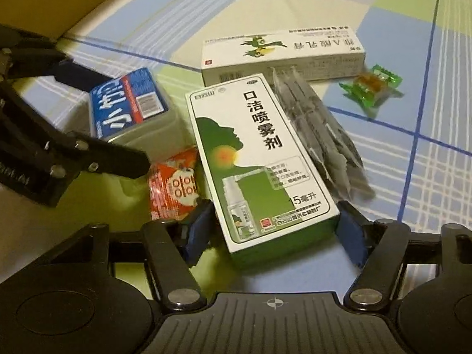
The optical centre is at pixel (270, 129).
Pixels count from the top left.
> Output the position of the green wrapped candy relative to the camera: x, y, z in meters, axes x forward, y left, z up.
[0.222, -0.074, 0.033]
> What are the coordinates, in meters, of the red snack packet in a camera-centered frame with axes x forward, y left, z up?
[0.174, 0.058, -0.031]
> Determine the vector, in meters, from the camera's origin to the dark sachet, with components along x forward, y left, z up.
[0.175, -0.025, 0.003]
